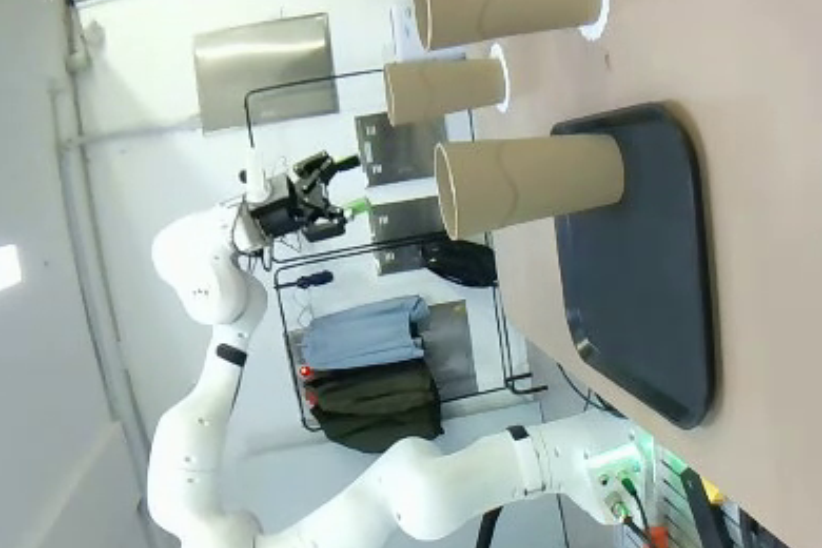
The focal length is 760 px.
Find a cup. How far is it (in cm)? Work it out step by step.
Position in the image: (496, 184)
Edges: (526, 140), (533, 218)
Size in the image = √((533 − 526)² + (218 − 140)²) = 78 px
True size ≈ 6.8 cm
Distance from the camera = focal length × true size ÷ size in the image = 760 × 6.8 ÷ 78 = 66.3 cm
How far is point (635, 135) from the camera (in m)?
0.61
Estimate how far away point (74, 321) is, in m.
3.48
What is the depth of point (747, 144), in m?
0.46
